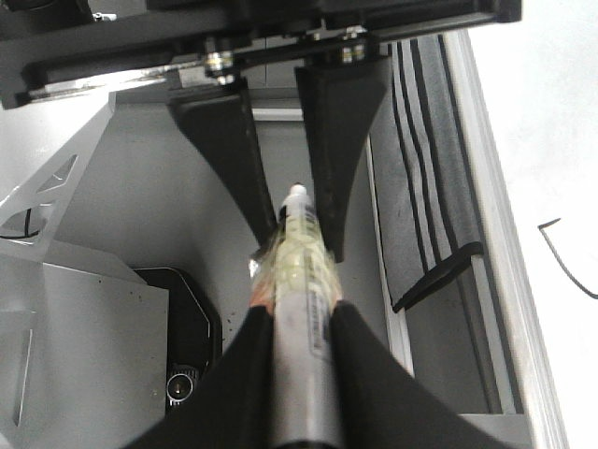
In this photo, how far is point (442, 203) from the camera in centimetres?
47.4

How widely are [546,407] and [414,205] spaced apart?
1.020ft

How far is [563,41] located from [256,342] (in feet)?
1.040

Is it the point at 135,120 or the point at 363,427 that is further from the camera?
the point at 135,120

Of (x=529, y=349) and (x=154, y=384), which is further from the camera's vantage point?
(x=154, y=384)

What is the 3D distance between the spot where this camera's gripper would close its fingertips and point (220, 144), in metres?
0.060

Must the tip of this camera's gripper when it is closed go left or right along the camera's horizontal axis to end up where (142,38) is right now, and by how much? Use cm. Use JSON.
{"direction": "left", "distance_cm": 4.4}

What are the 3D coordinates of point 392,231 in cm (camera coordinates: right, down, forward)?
(12.6, 2.4, 64.0)

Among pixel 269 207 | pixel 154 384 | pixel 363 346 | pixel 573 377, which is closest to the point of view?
pixel 363 346

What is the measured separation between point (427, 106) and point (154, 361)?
631 mm

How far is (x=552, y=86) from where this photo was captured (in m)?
0.308

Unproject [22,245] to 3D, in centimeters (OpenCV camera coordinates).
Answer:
(-32.3, 3.6, 53.3)

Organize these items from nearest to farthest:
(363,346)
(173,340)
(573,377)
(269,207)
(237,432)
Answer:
(237,432) < (363,346) < (269,207) < (573,377) < (173,340)

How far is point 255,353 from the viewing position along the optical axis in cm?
8.9

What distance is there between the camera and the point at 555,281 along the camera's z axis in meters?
0.280

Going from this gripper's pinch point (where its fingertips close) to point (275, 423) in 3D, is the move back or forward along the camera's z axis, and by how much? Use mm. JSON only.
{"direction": "back", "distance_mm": 33}

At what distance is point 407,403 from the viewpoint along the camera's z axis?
0.072m

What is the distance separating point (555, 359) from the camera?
27.0cm

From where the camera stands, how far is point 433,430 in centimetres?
6.4

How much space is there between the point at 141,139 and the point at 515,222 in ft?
3.771

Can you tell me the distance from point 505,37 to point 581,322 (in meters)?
0.209

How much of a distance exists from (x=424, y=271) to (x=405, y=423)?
475mm

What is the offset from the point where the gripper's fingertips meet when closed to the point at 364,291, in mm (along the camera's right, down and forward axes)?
(152, 156, 1005)

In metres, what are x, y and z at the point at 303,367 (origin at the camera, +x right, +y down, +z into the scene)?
(0.000, 0.030, 0.092)

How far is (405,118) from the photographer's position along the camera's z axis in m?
0.583

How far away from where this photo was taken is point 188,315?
3.160ft

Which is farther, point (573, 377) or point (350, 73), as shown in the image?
point (573, 377)
